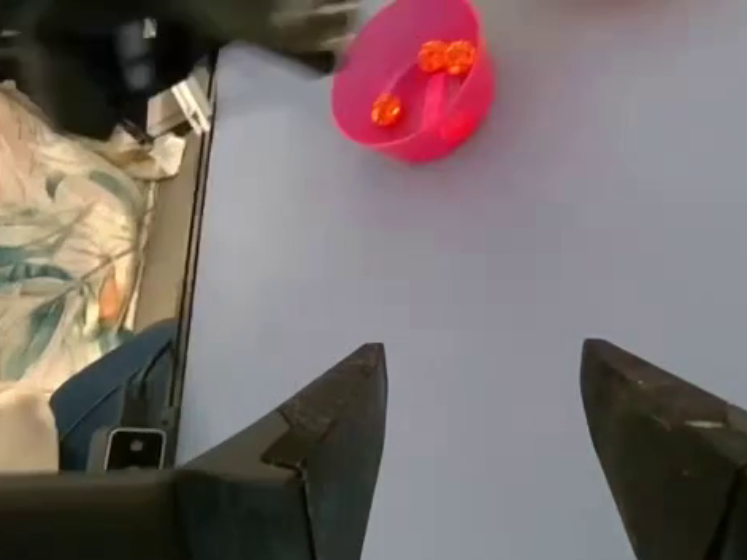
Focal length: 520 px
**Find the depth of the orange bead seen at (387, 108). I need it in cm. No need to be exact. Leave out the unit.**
39

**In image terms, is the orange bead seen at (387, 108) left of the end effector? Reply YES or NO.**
YES

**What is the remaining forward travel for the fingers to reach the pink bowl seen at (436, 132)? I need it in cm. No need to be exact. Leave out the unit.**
24

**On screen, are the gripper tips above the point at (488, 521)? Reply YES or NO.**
YES

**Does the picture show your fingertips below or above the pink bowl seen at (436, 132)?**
below

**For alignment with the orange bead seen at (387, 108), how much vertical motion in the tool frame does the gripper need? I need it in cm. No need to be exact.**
4 up

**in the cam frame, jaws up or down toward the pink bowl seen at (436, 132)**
up

